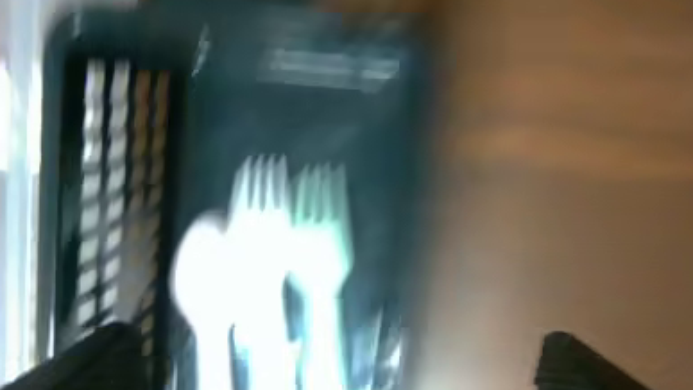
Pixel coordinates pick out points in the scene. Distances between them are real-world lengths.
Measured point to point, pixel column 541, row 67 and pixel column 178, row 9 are 6 in apart.
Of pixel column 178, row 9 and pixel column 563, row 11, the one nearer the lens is pixel column 178, row 9.
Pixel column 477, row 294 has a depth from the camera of 11 in.
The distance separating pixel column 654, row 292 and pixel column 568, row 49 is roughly 5 in.
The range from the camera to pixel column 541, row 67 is 10 in.
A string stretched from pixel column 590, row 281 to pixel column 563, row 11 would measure 5 in.
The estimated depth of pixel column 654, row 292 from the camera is 10 in.
